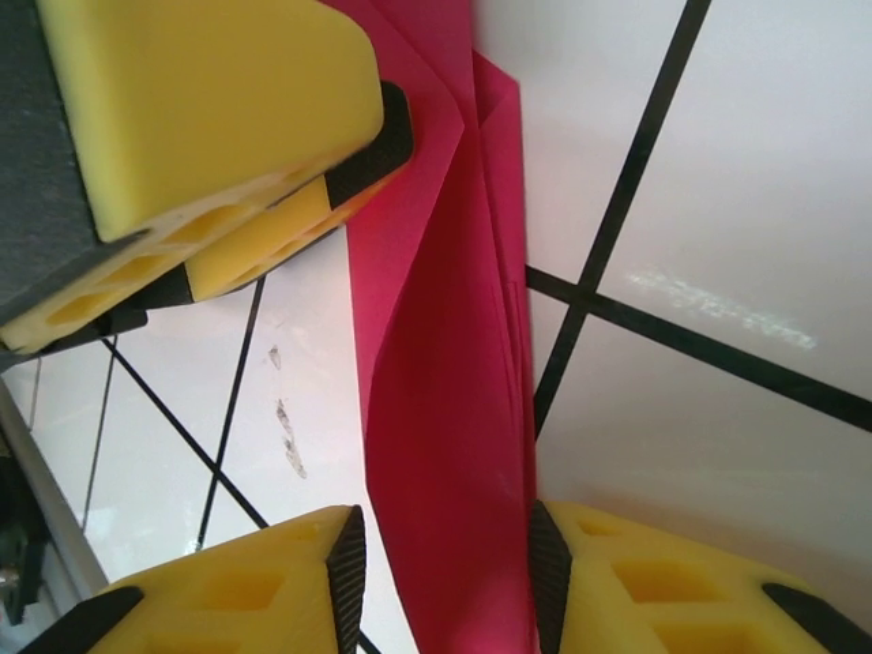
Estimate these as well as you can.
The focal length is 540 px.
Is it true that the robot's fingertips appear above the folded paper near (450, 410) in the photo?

no

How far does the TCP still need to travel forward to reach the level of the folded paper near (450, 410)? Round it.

1 inch

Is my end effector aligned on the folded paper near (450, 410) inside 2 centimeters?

yes

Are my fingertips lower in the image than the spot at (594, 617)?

no

